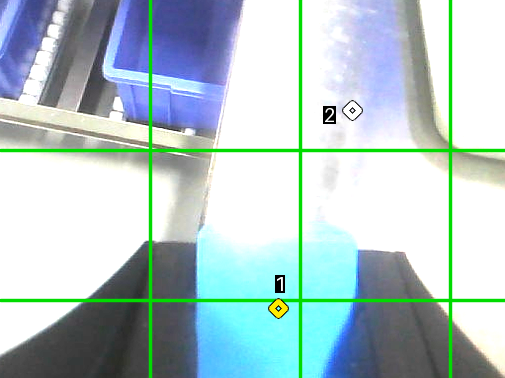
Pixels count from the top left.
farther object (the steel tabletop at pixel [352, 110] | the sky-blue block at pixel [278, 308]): the steel tabletop
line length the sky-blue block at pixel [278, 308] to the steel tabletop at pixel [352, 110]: 23.2cm
